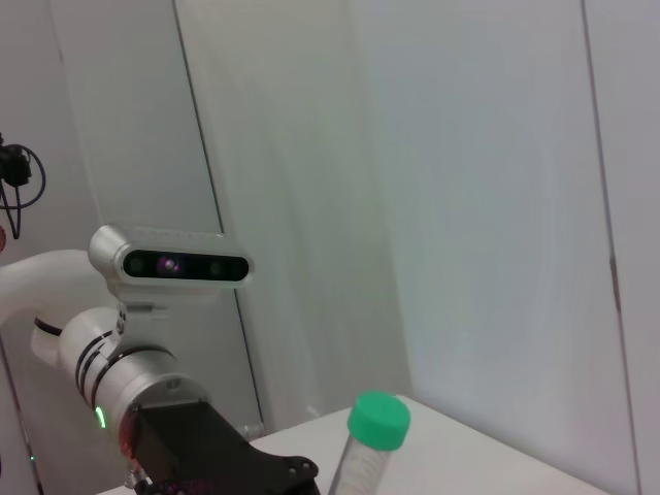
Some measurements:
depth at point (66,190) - 1.77 m
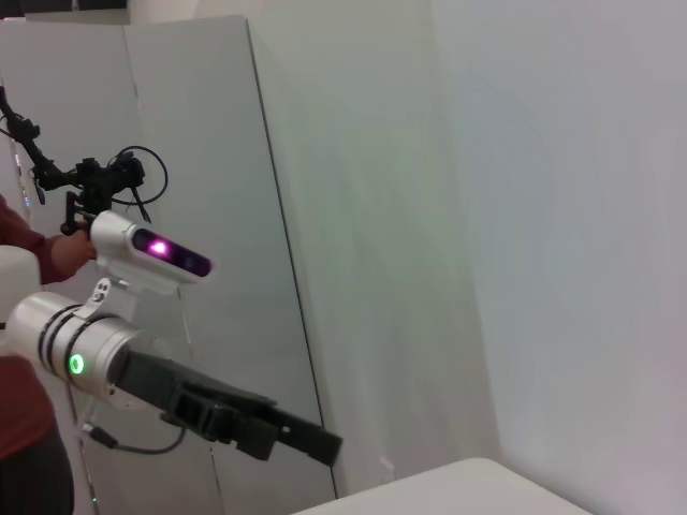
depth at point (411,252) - 1.28 m
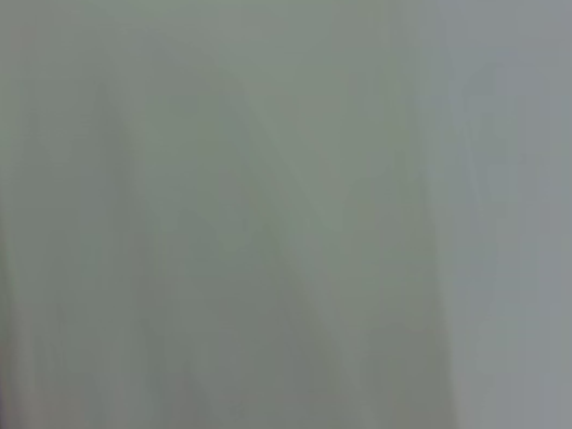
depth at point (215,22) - 1.20 m
